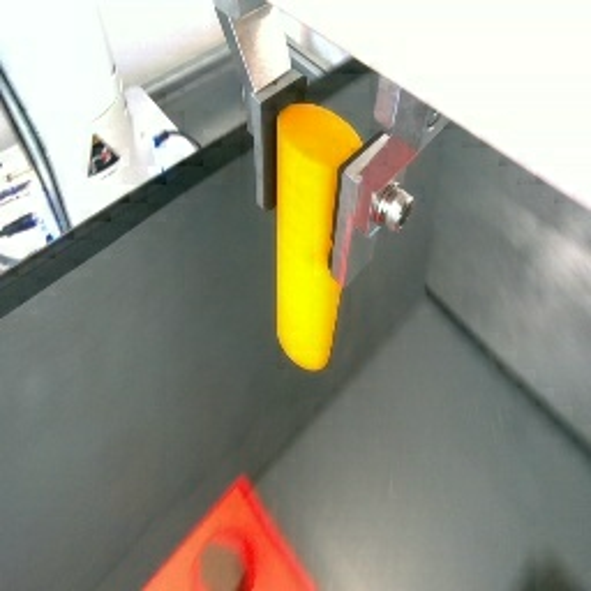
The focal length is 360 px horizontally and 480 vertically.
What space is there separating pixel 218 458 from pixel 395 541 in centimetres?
17.4

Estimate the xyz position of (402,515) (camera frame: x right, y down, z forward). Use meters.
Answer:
(0.109, 0.156, 0.343)

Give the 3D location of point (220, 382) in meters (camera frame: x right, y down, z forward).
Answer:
(-0.061, 0.057, 0.325)

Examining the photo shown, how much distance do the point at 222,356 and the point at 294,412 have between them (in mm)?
90

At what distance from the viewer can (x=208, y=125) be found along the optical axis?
0.67 metres

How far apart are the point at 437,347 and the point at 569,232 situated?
156 mm

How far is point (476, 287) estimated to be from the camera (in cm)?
42.3

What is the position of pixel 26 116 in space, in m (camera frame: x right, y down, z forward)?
(-0.237, -0.123, 0.324)

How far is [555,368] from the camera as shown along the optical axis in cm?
38.2

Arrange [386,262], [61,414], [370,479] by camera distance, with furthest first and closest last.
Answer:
[386,262]
[370,479]
[61,414]

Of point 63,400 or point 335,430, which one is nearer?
point 63,400

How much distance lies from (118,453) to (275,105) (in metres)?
0.25

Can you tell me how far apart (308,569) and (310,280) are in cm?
25.2

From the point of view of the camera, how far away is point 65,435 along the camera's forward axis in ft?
0.87

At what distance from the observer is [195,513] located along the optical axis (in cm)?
31.7

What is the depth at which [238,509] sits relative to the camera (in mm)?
298

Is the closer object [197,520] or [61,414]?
[61,414]

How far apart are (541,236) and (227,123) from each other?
0.52 meters

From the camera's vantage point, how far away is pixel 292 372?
363mm

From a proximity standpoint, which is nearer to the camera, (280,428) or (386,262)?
(280,428)

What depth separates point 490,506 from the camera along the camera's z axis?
1.142 ft

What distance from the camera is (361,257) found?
128mm

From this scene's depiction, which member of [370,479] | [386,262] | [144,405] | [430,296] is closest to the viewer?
[144,405]
